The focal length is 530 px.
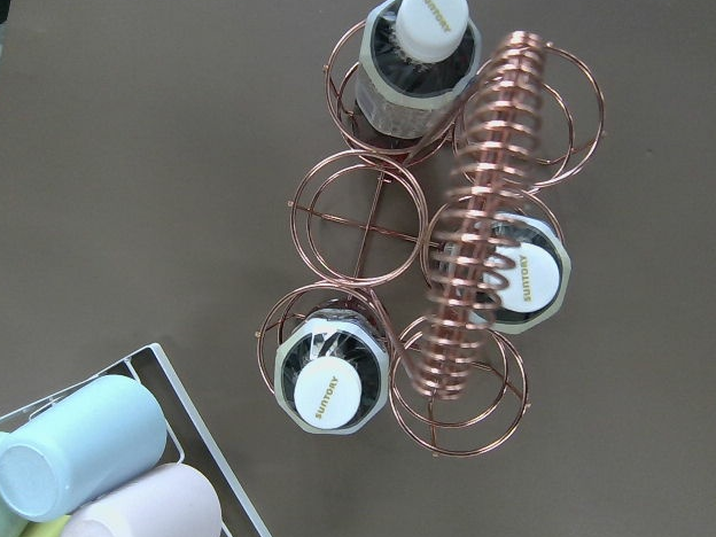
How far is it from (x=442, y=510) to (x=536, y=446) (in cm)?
9.4

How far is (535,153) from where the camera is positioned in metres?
0.432

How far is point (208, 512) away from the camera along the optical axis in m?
0.361

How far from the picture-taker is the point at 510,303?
0.248 m

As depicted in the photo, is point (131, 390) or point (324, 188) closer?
point (131, 390)

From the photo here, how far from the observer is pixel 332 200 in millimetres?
447

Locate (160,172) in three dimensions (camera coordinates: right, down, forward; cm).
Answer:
(-17.0, -8.3, 46.0)

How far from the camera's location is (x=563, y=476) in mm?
435

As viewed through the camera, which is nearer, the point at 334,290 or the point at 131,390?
the point at 131,390

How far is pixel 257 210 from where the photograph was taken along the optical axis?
453 millimetres

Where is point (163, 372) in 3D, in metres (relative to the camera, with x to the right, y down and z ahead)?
(-0.167, 0.089, 0.460)

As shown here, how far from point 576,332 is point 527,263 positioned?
0.219m

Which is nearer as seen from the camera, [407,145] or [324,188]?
[407,145]

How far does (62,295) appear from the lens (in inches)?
18.56

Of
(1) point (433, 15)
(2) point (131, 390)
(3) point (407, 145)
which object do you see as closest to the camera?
(1) point (433, 15)

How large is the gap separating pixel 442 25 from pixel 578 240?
9.73 inches

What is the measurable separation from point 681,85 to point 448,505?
1.270 ft

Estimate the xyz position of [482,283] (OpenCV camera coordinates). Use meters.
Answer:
(0.048, 0.006, 0.207)

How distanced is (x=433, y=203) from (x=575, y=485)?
25.8cm

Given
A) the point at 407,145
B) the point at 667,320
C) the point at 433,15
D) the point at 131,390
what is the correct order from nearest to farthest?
the point at 433,15
the point at 131,390
the point at 407,145
the point at 667,320

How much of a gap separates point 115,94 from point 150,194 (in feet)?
0.301

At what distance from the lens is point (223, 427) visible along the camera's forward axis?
46.0 cm

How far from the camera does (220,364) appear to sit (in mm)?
460
